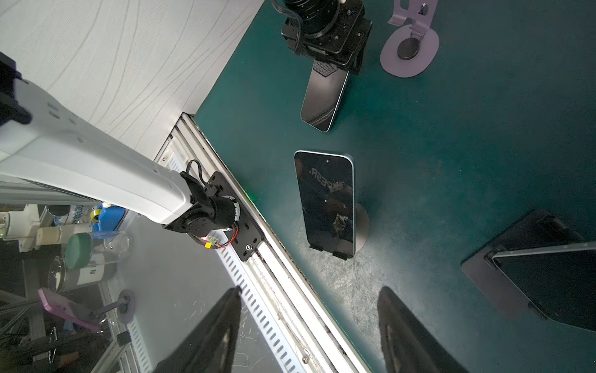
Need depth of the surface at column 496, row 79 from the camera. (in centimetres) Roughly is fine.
About 29 centimetres
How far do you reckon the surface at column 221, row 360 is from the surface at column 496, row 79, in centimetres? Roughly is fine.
About 41 centimetres
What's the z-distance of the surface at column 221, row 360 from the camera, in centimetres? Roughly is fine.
About 8 centimetres
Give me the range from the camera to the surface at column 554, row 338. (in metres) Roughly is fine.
About 0.23 metres
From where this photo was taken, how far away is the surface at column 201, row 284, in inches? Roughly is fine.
About 19 inches
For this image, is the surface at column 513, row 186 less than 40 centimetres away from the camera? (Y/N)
Y
